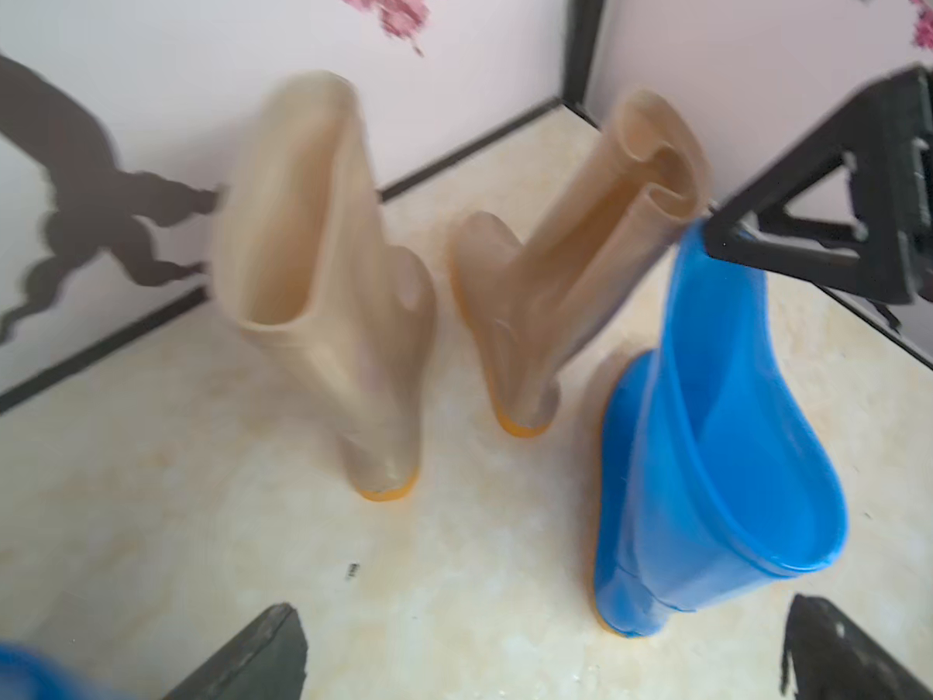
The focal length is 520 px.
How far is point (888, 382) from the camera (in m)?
0.583
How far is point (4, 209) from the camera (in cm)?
39.6
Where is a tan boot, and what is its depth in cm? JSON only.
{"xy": [329, 297], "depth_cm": 21.5}
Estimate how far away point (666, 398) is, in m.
0.213
